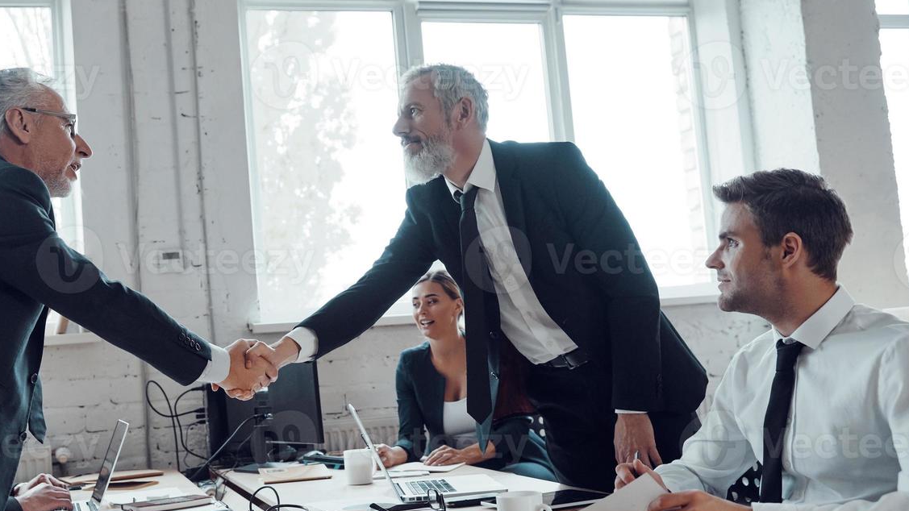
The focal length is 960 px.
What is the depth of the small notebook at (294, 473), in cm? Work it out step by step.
Endpoints: (258, 476), (330, 469)
Actual size ≈ 22.1 cm
Size in pixels = √((330 − 258)² + (476 − 469)²) = 72 px
Distance = focal length × actual size / size in pixels = 960 × 22.1 / 72 = 294.7 cm
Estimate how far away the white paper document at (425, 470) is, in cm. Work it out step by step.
Endpoints: (374, 475), (467, 465)
Actual size ≈ 27.8 cm
Size in pixels = √((467 − 374)² + (475 − 465)²) = 94 px
Distance = focal length × actual size / size in pixels = 960 × 27.8 / 94 = 283.9 cm
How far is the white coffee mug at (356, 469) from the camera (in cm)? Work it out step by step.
Endpoints: (358, 448), (358, 485)
Actual size ≈ 10.0 cm
Size in pixels = 485 − 448 = 37 px
Distance = focal length × actual size / size in pixels = 960 × 10.0 / 37 = 259.5 cm
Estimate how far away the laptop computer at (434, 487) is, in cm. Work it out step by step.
Endpoints: (348, 407), (476, 498)
Actual size ≈ 36.6 cm
Size in pixels = √((476 − 348)² + (498 − 407)²) = 157 px
Distance = focal length × actual size / size in pixels = 960 × 36.6 / 157 = 223.8 cm
